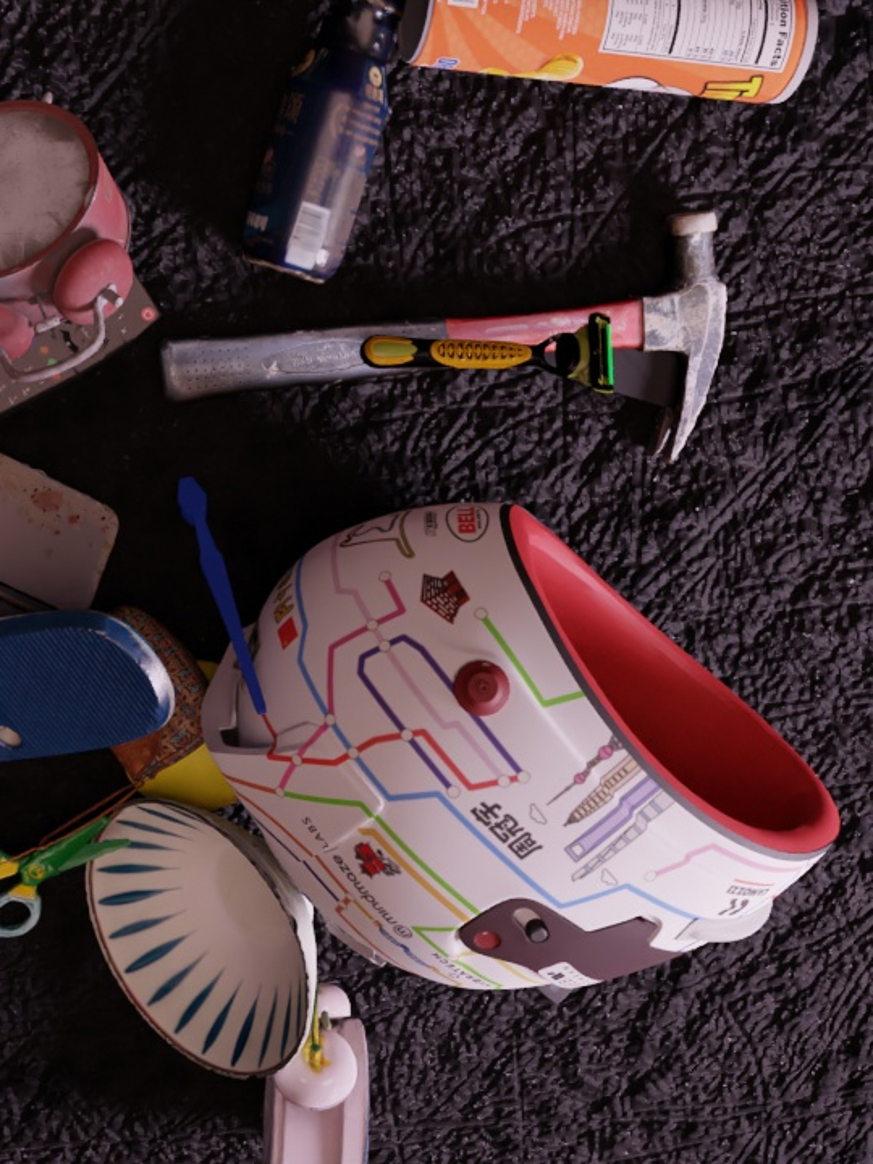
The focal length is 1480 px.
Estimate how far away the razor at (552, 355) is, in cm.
81.8
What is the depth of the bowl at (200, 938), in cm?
88.5
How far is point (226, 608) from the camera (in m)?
0.785
